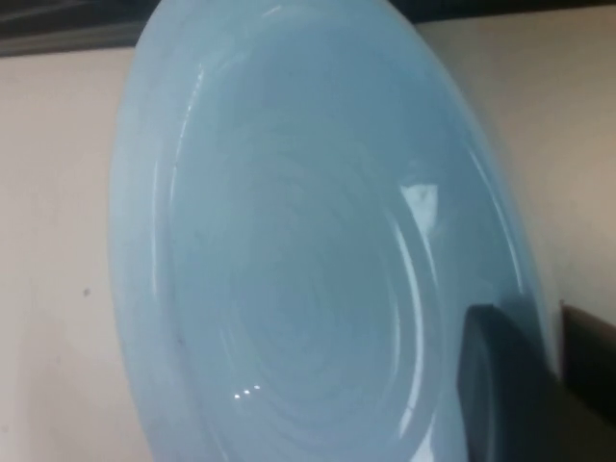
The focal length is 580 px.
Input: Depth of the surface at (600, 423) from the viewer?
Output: 73 millimeters
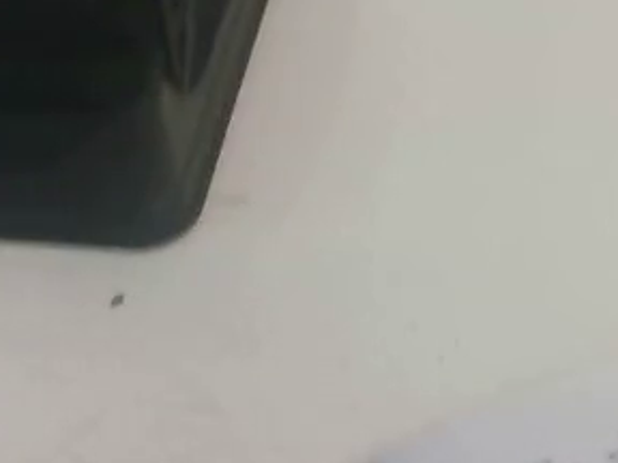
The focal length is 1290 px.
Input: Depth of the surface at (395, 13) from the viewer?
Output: 419 millimeters
